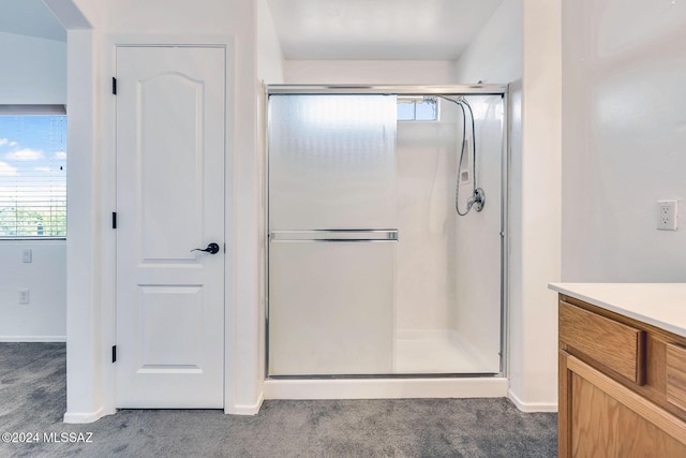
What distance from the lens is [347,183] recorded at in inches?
89.2

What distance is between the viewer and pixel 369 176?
7.45 feet

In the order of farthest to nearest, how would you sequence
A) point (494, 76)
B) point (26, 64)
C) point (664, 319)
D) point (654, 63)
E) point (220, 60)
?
point (26, 64)
point (494, 76)
point (220, 60)
point (654, 63)
point (664, 319)

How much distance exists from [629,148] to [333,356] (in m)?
1.91

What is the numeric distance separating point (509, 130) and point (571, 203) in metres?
0.63

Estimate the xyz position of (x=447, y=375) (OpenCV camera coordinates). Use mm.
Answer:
(681, 957, 2271)

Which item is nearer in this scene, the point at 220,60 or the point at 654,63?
the point at 654,63

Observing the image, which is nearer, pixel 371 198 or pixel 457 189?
pixel 371 198

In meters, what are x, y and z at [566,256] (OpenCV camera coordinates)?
(1.20, 0.15, 1.87)

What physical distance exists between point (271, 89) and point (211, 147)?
0.55m

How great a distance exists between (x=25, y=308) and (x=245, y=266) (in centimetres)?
250

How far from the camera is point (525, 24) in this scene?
6.69ft

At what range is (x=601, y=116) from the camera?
162 centimetres

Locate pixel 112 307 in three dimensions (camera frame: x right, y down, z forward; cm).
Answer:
(-133, 45, 201)

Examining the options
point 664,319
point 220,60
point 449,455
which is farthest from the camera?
point 220,60

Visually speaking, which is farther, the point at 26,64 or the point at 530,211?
the point at 26,64

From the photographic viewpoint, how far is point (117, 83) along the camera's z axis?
1.99m

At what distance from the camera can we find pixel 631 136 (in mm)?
1458

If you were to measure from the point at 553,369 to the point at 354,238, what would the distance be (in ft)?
4.68

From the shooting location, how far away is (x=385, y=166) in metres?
2.27

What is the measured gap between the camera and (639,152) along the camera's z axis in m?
1.42

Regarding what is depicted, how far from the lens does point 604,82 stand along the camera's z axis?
1611 mm

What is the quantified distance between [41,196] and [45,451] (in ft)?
7.46
